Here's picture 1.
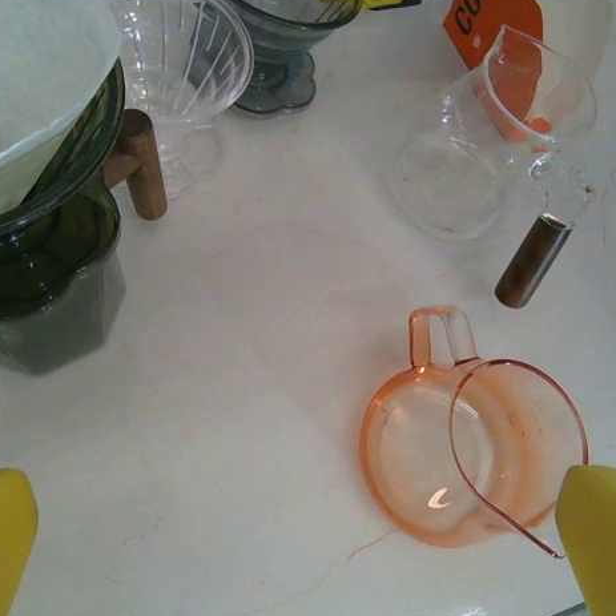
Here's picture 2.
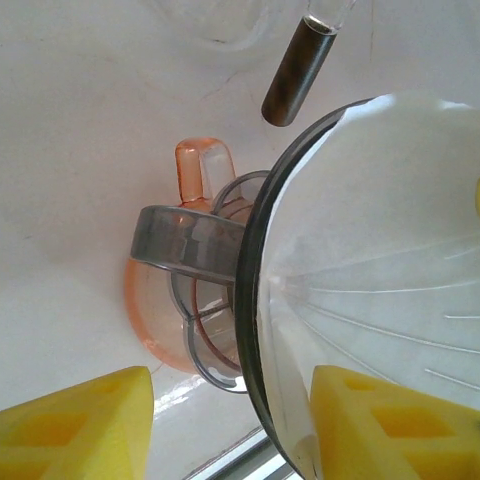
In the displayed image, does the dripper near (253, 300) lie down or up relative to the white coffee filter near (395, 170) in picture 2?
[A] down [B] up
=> [A]
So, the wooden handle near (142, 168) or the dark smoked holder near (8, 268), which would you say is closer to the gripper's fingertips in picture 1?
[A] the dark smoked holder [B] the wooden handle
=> [A]
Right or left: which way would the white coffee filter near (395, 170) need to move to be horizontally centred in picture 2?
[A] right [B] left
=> [B]
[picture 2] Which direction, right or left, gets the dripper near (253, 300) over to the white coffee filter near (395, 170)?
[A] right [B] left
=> [A]
